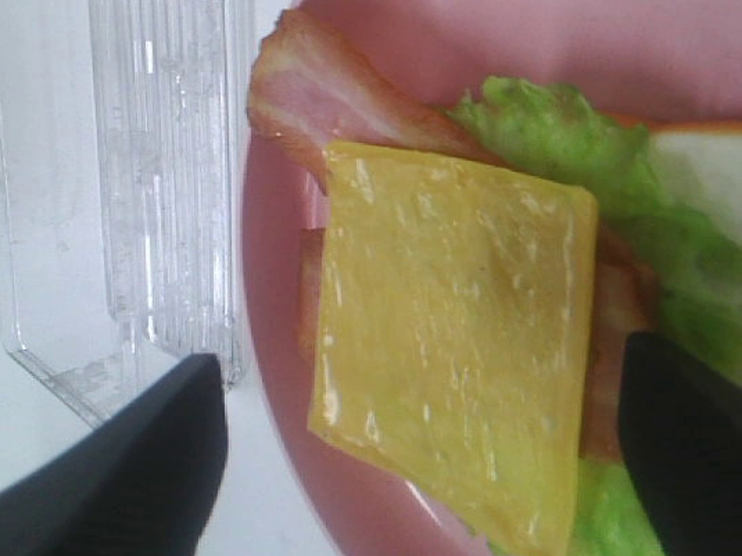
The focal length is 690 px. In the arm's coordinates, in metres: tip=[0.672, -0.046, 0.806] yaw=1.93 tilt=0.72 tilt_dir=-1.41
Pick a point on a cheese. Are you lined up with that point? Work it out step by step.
Cheese: at (444, 337)
Spot straight below the gripper: (522, 328)
Gap right in the image ≈ -0.021 m
Gap up in the image ≈ -0.008 m
Image right, in the arm's axes = (cos(yaw), sin(yaw)) = (cos(1.93), sin(1.93)) = (-0.352, 0.936)
Image up, in the arm's axes = (-sin(yaw), cos(yaw)) = (-0.936, -0.352)
Move = gap right · image right + gap up · image up = -0.021 · (-0.352, 0.936) + (-0.008) · (-0.936, -0.352) = (0.015, -0.017) m
Target = tip + move = (0.672, -0.046) + (0.015, -0.017) = (0.687, -0.063) m
Distance to move = √(0.015² + (-0.017)²) = 0.023 m
Lined up (within 0.02 m)? 0.023 ≥ 0.02, so no
